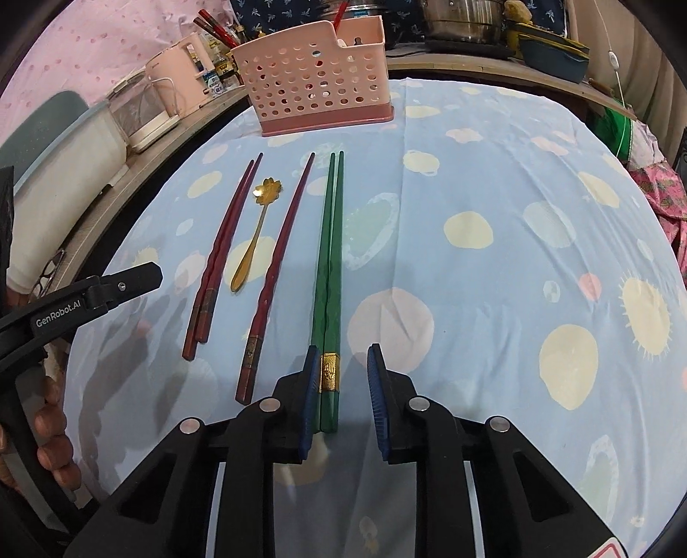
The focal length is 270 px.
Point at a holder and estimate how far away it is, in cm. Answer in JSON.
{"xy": [317, 86], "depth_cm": 24.9}
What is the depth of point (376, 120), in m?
0.279
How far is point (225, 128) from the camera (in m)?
0.406
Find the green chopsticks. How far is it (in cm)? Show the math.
Pixel: (328, 265)
Edges: (315, 291), (341, 292)
Size in the image = √((341 − 315)² + (292 − 291)²) = 26 px
Actual size ≈ 1.6 cm
Distance from the camera = focal length × actual size / size in the image = 270 × 1.6 / 26 = 16.6 cm
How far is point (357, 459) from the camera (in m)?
0.104
